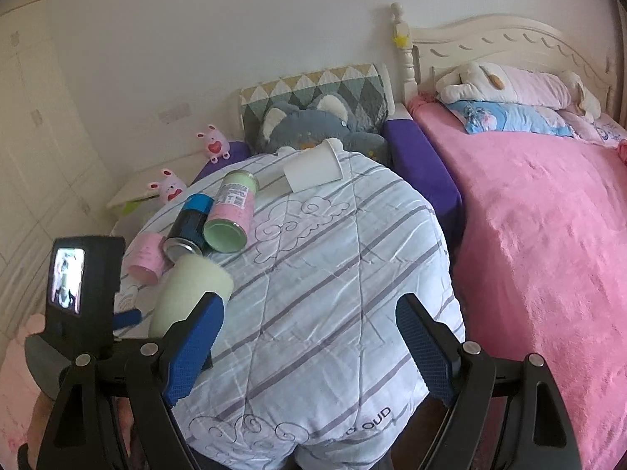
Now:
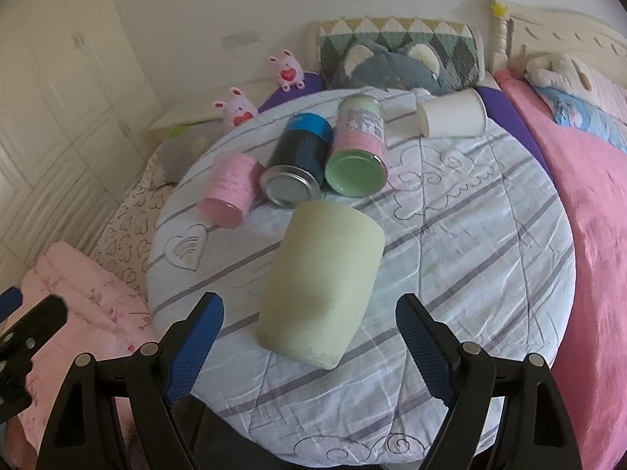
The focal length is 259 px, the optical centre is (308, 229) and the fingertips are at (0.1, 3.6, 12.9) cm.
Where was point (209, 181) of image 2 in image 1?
[134, 253]
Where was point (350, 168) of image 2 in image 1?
[217, 232]
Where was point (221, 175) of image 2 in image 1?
[139, 249]
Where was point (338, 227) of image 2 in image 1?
[179, 278]
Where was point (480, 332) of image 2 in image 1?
[309, 337]
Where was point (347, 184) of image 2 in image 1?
[221, 244]
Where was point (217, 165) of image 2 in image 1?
[138, 242]
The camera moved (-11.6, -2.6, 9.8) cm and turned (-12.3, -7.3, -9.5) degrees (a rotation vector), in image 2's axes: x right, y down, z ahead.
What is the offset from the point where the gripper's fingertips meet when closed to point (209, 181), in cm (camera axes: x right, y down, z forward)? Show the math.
In image 1: (134, 253)
Lens distortion: too large to triangulate
Depth by eye ~ 26.6 cm
Right of the camera ~ -10.8 cm
Down from the camera ~ -5.3 cm
From the fingertips = (right, down, depth) - fingertips = (-10.8, -5.3, 26.6) - (0.1, 3.6, 12.9) = (-10.9, -8.9, 13.7) cm
Between the fingers? no
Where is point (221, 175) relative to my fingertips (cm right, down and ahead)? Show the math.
In image 1: (139, 249)
Lens distortion: too large to triangulate
Depth by eye ~ 26.3 cm
Right of the camera ~ -9.3 cm
Down from the camera ~ -5.8 cm
From the fingertips = (right, down, depth) - fingertips = (-9.3, -5.8, 26.3) - (0.1, 3.6, 12.9) = (-9.4, -9.4, 13.4) cm
Between the fingers? no
